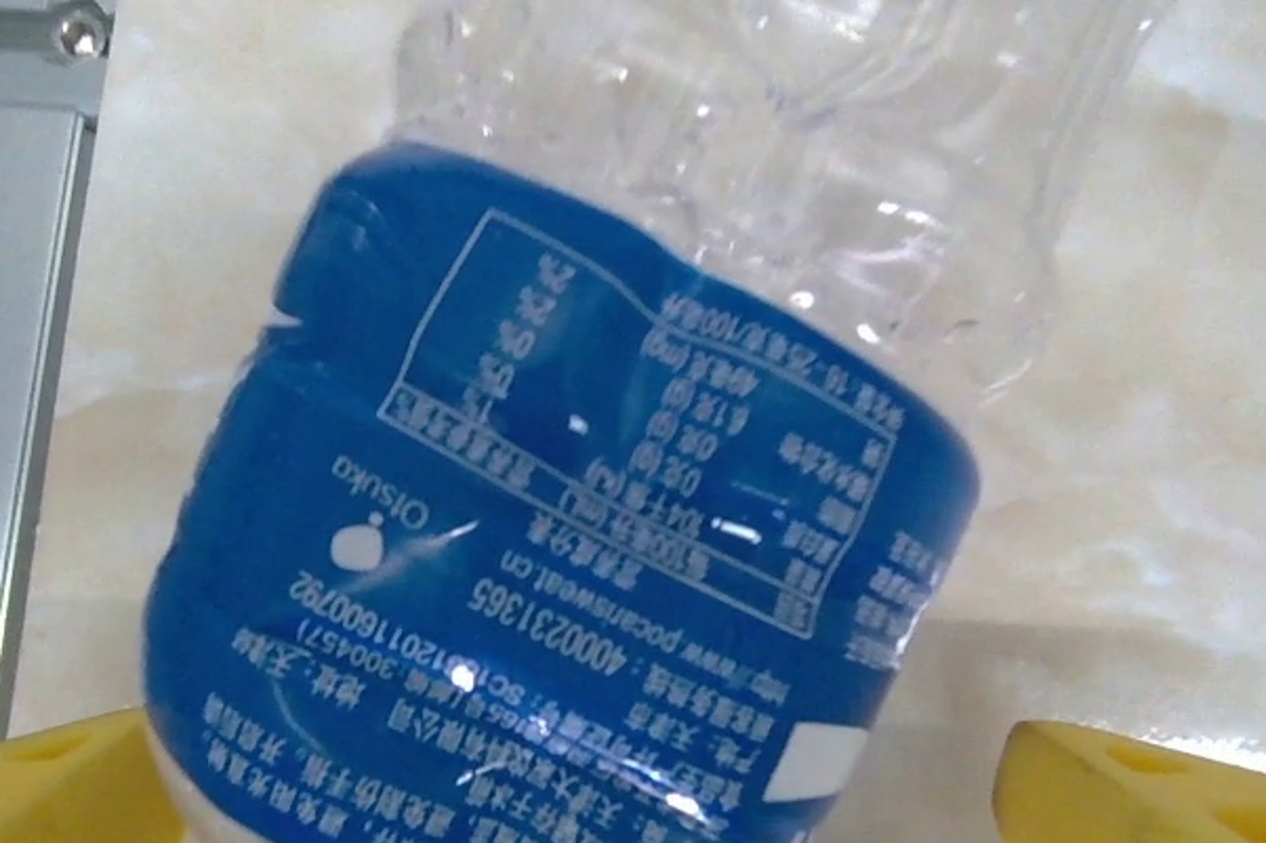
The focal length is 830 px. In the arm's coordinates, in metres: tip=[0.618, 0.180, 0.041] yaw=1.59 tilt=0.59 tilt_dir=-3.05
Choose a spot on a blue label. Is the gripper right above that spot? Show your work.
Blue label: pixel (556, 560)
Going straight down, the gripper lands at: (594, 758)
Error right in the picture ≈ -0.001 m
Error up in the picture ≈ 0.021 m
Picture right, in the arm's axes = (cos(yaw), sin(yaw)) = (cos(1.59), sin(1.59)) = (-0.019, 1.000)
Picture up, in the arm's axes = (-sin(yaw), cos(yaw)) = (-1.000, -0.019)
Move = error right × picture right + error up × picture up = -0.001 × (-0.019, 1.000) + 0.021 × (-1.000, -0.019) = (-0.021, -0.001) m
New position = tip + move = (0.618, 0.180) + (-0.021, -0.001) = (0.597, 0.179) m
Length of the move = √((-0.021)² + (-0.001)²) = 0.021 m
Lined up (within 0.02 m)? 0.021 ≥ 0.02, so no
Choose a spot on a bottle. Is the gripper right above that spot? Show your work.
Bottle: pixel (581, 503)
Going straight down, the gripper lands at: (594, 758)
Error right in the picture ≈ 0.001 m
Error up in the picture ≈ 0.025 m
Picture right, in the arm's axes = (cos(yaw), sin(yaw)) = (cos(1.59), sin(1.59)) = (-0.019, 1.000)
Picture up, in the arm's axes = (-sin(yaw), cos(yaw)) = (-1.000, -0.019)
Move = error right × picture right + error up × picture up = 0.001 × (-0.019, 1.000) + 0.025 × (-1.000, -0.019) = (-0.025, 0.001) m
New position = tip + move = (0.618, 0.180) + (-0.025, 0.001) = (0.593, 0.181) m
Length of the move = √((-0.025)² + 0.001²) = 0.025 m
Lined up (within 0.02 m)? 0.025 ≥ 0.02, so no
